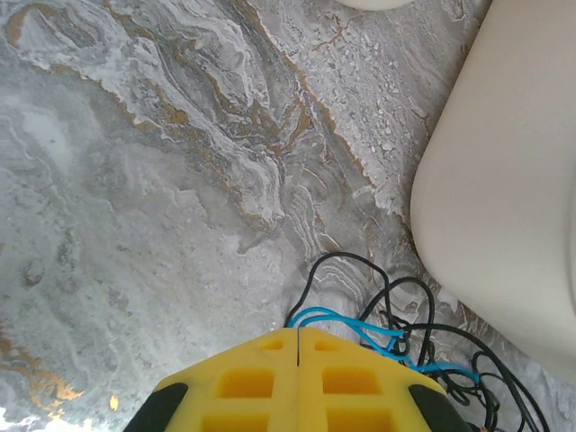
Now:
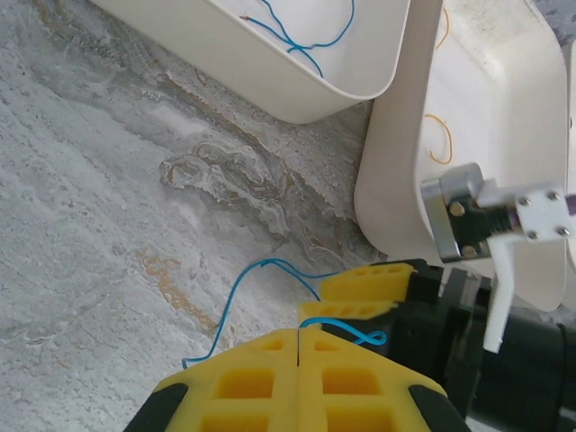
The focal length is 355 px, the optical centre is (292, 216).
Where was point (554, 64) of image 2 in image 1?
out of view
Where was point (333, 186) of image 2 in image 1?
[383, 150]
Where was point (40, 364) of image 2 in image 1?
out of view
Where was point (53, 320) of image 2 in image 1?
out of view
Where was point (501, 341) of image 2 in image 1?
out of view
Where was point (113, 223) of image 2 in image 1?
out of view
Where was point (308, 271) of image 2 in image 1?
[302, 298]
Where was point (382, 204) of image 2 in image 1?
[477, 205]
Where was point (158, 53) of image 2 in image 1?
out of view
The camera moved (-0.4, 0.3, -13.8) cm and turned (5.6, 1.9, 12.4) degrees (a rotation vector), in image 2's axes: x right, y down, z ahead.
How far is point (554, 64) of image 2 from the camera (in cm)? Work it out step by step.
Same point in image 1: out of view, so can't triangulate
Depth by eye ≈ 45.8 cm
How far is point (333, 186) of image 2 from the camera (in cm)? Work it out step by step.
Same point in image 1: (383, 150)
Lens distortion: small
Corrected for the turn = (383, 150) rotated by (-5.6, -1.9, -12.4) degrees = (357, 169)
Shift in x = 357 - 333 = 24 px
Pixels from centre = 357 - 292 = 65 px
Depth = (focal length · move right - pixels from centre · move ahead) / shift = (355 · (-0.4) - 65 · (-13.8)) / 24 = (-142 - (-897)) / 24 = 755 / 24 = 31.5 cm
